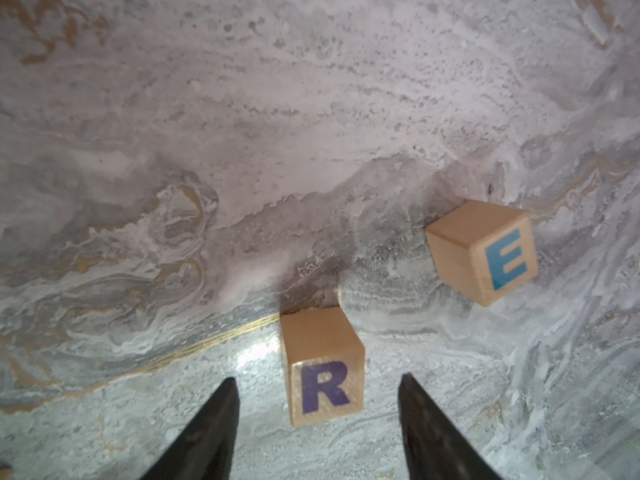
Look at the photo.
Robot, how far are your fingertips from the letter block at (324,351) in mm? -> 12 mm
